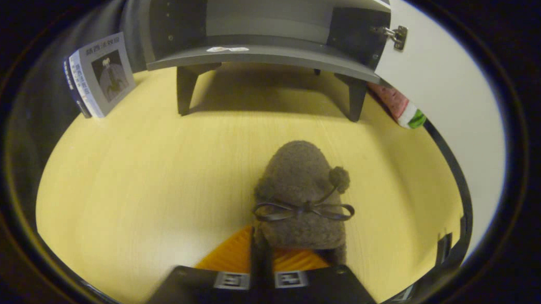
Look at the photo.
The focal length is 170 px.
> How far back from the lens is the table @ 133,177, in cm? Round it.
17 cm
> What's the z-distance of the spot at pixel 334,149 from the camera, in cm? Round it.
25 cm
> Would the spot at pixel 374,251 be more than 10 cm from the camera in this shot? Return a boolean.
True
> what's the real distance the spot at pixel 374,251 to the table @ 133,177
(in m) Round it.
0.33 m
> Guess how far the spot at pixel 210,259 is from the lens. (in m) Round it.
0.08 m
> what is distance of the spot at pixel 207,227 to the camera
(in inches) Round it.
6 in
